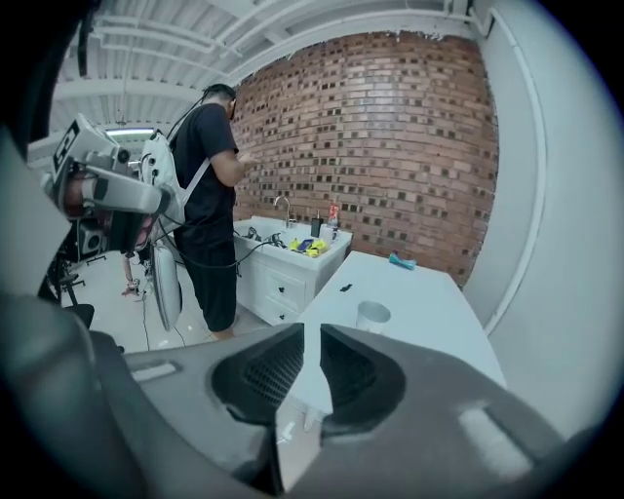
In terms of depth, which comes first from the camera: point column 246, row 324 or point column 326, row 250? Answer in JSON. Answer: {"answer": "point column 326, row 250"}
Tell me how far into the scene point column 315, row 183 sits, measured from the camera. (Unit: centimeters) Answer in JSON. Answer: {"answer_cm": 102.6}
How much deeper does point column 281, row 274 sit in the image than point column 210, row 183, in centimeters? Answer in JSON. Answer: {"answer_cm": 29.6}
Which is closer to where the photo was taken from, point column 214, row 249 or point column 374, row 305? Answer in JSON. Answer: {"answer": "point column 374, row 305"}
